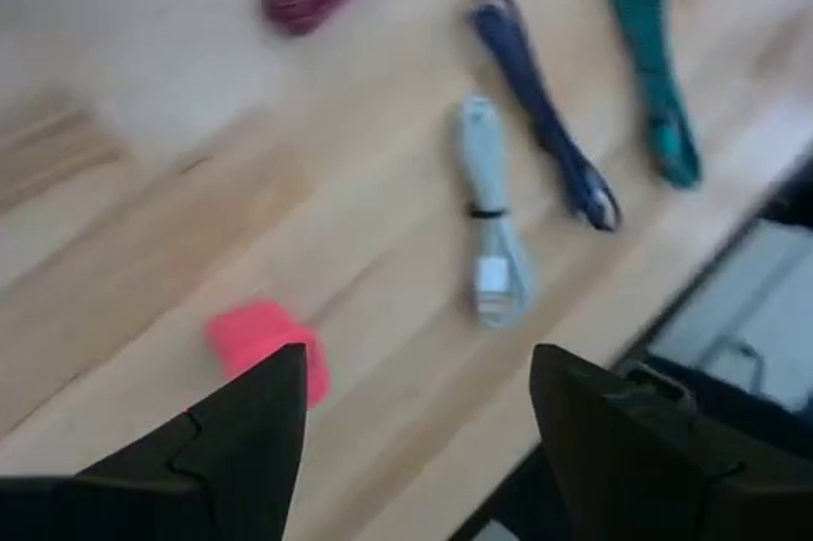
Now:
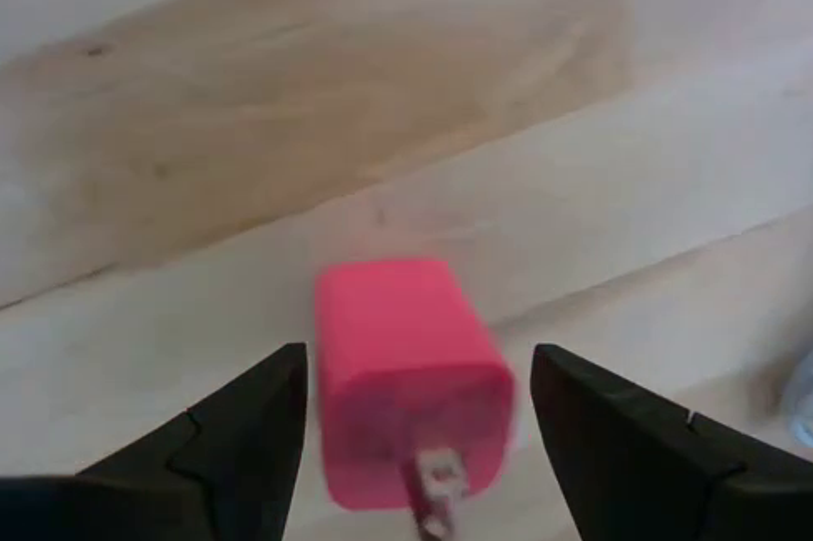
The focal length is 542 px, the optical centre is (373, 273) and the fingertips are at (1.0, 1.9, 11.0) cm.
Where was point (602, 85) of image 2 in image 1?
[302, 193]
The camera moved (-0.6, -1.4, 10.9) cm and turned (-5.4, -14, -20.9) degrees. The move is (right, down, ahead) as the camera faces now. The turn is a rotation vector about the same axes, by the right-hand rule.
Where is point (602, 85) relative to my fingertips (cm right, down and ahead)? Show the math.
Same point in image 1: (302, 193)
Lens distortion: small
With the camera's turn undone = (302, 193) rotated by (5.4, 14, 20.9) degrees = (476, 144)
Shift in x = 476 - 602 = -126 px
Pixels from centre = 476 - 373 = 103 px
Depth = (focal length · move right - pixels from centre · move ahead) / shift = (542 · (-0.6) - 103 · 10.9) / (-126) = (-325.2 - 1122.7) / (-126) = -1447.9 / (-126) = 11.5 cm
Right of the camera = (x - centre x) · depth / focal length = (602 - 373) · 11.5 / 542 = 4.9 cm
Down from the camera = (y - centre y) · depth / focal length = (85 - 273) · 11.5 / 542 = -4.0 cm
Offset = (right, down, depth) - fingertips = (4.9, -4.0, 11.5) - (1.0, 1.9, 11.0) = (3.9, -5.9, 0.5) cm
Would the fingertips close on that exact spot? no
